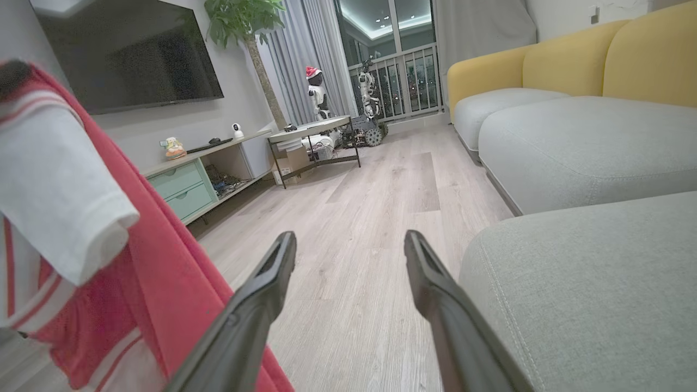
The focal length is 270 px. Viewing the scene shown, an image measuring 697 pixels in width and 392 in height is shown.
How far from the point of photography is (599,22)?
68.38 inches

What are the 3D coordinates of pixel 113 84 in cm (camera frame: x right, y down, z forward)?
(-141.0, -66.9, 158.7)

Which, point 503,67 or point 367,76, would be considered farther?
point 367,76

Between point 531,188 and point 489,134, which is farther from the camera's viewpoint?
point 489,134

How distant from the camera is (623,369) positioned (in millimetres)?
222

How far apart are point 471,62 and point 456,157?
1087mm

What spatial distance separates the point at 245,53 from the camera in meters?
2.917

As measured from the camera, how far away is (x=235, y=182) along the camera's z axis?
87.96 inches

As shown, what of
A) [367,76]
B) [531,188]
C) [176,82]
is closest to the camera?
[531,188]

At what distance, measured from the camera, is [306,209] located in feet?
5.927

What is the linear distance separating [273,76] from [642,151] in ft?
11.337

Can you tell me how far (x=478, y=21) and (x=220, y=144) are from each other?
9.808 feet

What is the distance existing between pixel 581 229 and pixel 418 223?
0.887m

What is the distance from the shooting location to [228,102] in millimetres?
2604

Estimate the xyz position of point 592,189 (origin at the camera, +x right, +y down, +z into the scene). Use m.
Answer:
(0.537, -0.015, 0.592)

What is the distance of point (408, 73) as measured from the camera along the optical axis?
363.6cm

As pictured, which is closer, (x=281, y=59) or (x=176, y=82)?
(x=176, y=82)

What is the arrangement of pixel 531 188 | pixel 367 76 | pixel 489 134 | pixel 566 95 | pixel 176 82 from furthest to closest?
pixel 367 76 → pixel 176 82 → pixel 566 95 → pixel 489 134 → pixel 531 188

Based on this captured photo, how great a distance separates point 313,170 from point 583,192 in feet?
8.012

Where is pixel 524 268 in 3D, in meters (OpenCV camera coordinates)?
(0.240, 0.099, 0.371)

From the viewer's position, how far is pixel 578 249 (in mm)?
364

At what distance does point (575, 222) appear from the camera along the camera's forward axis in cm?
42.2

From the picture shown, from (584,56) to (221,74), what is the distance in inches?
108.16
